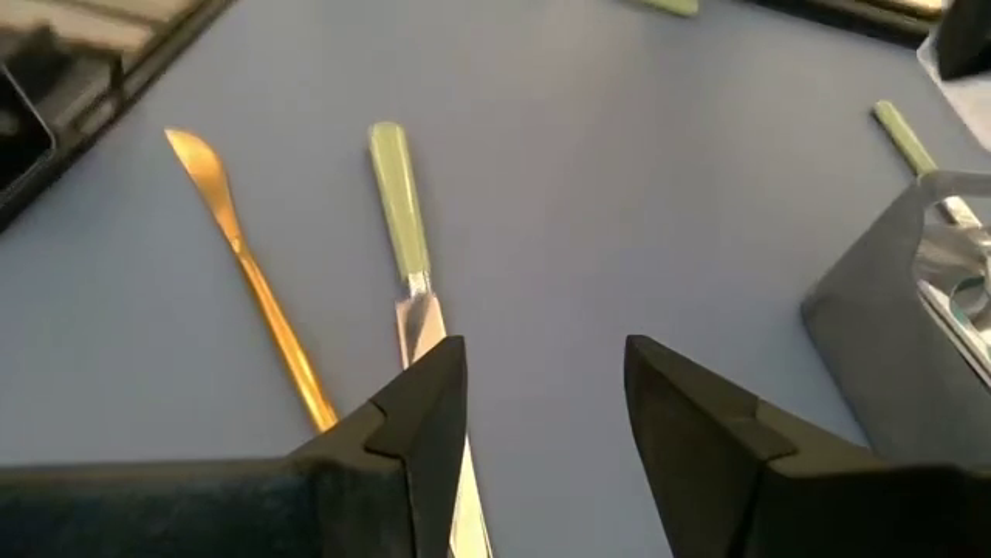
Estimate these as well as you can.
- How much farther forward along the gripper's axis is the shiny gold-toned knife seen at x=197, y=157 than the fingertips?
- 15.2 cm
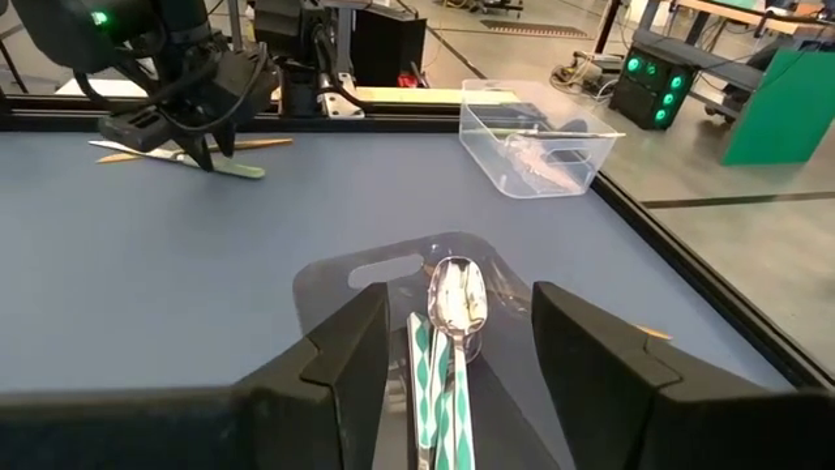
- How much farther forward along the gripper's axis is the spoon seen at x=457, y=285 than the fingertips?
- 16.3 cm
